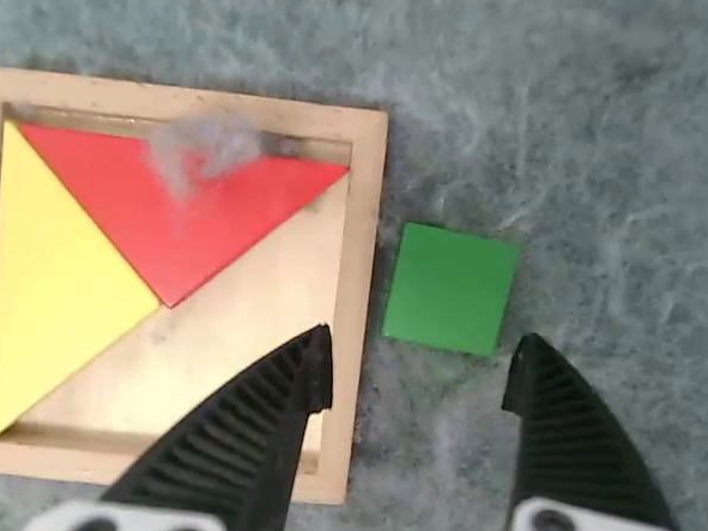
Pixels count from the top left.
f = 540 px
<question>Which one's nearer, pixel column 144, row 496 or pixel column 488, row 410?</question>
<answer>Pixel column 144, row 496</answer>
<question>Estimate depth: pixel column 321, row 471. (Unit: millimetres)</question>
<answer>171 millimeters</answer>
<question>What's the z-distance of pixel column 97, row 489 from the camera, in millimetres?</question>
<answer>182 millimeters</answer>
<question>If I drew a straight line from pixel column 488, row 410 to pixel column 570, row 74, how long would it be, in millimetres?</question>
<answer>108 millimeters</answer>
<question>How far does pixel column 685, row 465 sit from pixel column 97, row 489, in millimetres?</question>
<answer>192 millimeters</answer>
<question>does the camera sit more than 400 millimeters from pixel column 570, row 74
(Y/N)</question>
<answer>N</answer>
<question>How far back from the lens is pixel column 641, row 296, in millimetres?</question>
<answer>168 millimeters</answer>
<question>Need depth of pixel column 685, row 465 from the camera. (Unit: millimetres)</question>
<answer>173 millimeters</answer>
